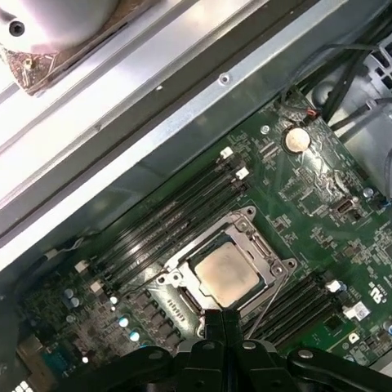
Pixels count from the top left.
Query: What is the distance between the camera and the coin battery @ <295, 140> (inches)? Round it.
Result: Around 10 in.
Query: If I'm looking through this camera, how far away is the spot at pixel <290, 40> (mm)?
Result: Approximately 124 mm.
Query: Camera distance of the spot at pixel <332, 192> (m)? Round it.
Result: Roughly 0.27 m from the viewpoint.
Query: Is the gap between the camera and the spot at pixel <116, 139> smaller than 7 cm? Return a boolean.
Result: False
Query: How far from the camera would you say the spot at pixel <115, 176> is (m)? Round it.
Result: Its depth is about 0.13 m.
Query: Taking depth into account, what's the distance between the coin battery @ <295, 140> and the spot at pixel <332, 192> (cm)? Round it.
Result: About 5 cm, straight-line.
